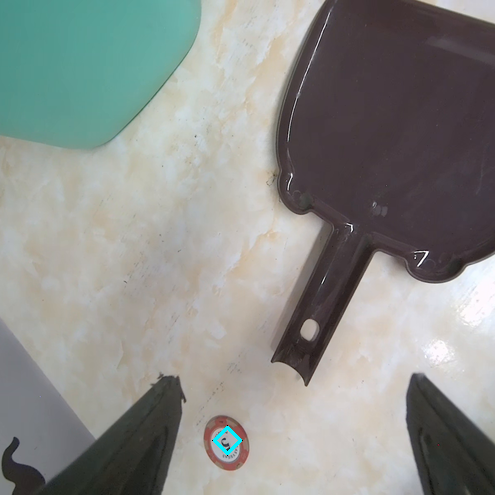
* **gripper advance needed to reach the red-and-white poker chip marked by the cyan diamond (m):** 0.071
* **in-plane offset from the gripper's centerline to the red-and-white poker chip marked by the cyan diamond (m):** left: 0.050 and down: 0.153
